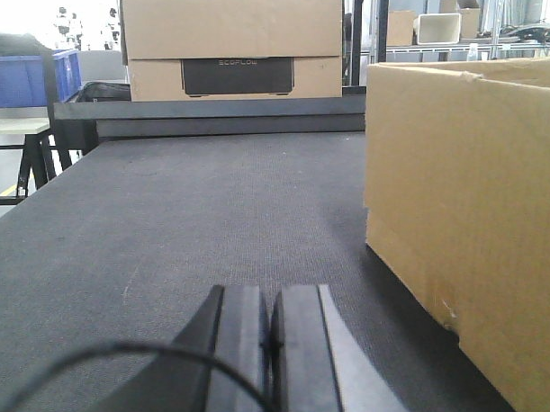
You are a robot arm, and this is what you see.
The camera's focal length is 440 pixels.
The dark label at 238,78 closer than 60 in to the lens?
Yes.
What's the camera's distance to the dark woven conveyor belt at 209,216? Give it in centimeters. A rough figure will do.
59 cm.
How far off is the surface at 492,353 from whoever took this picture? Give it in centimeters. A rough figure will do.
30 cm.
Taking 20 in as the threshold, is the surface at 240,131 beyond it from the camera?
Yes.
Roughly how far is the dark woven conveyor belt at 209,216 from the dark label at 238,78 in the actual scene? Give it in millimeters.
536 mm.
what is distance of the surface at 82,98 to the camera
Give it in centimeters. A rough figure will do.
149 cm.
